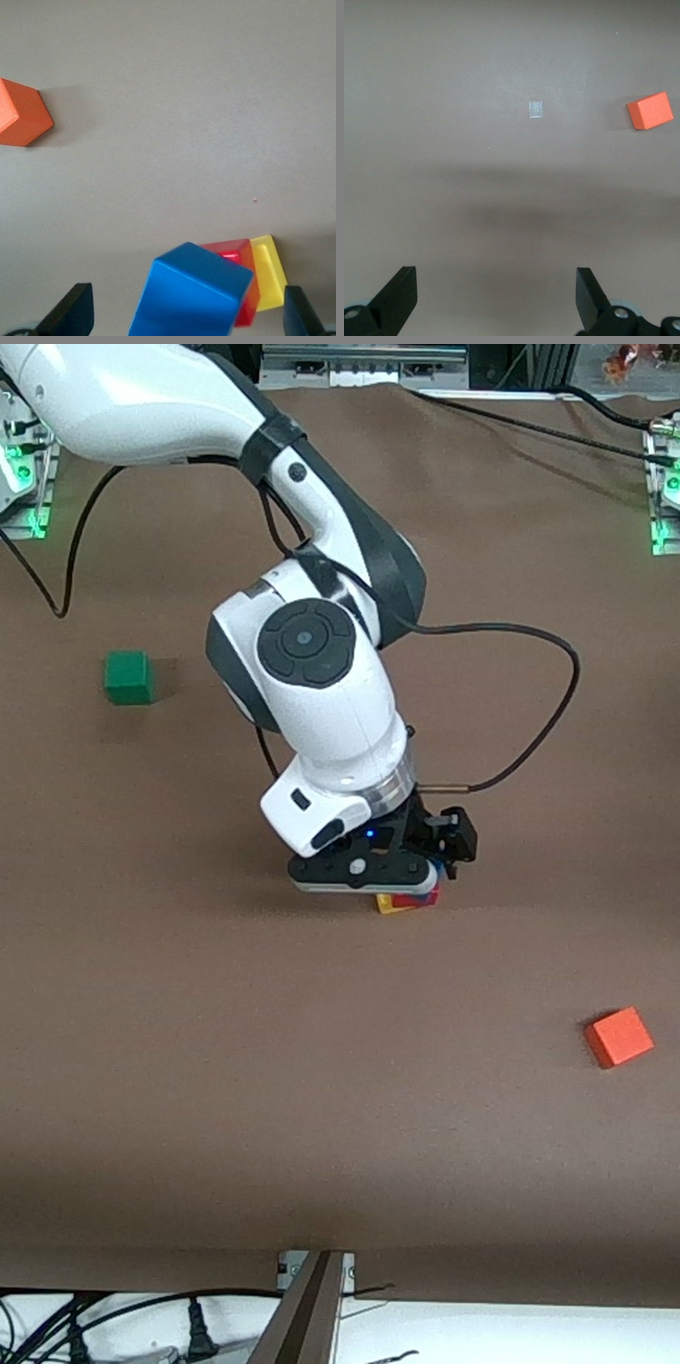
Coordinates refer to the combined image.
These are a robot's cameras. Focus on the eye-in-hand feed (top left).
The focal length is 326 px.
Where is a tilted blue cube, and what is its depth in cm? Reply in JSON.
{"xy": [190, 318], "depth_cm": 16.5}
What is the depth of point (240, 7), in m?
0.311
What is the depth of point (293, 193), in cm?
29.7
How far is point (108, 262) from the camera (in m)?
0.346
